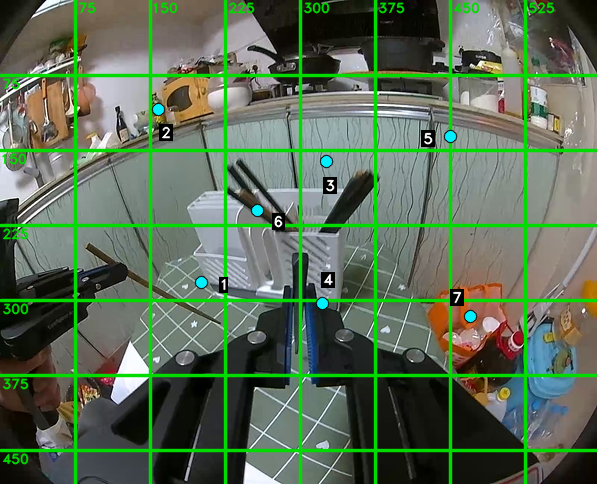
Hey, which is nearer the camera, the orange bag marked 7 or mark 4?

Closer: mark 4

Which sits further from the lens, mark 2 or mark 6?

Probably mark 2.

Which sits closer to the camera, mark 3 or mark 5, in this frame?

Should be mark 5.

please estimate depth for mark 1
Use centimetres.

Around 45.6 cm.

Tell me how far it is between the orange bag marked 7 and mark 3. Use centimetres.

Just about 67.0 cm.

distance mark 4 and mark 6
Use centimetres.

About 18.9 cm.

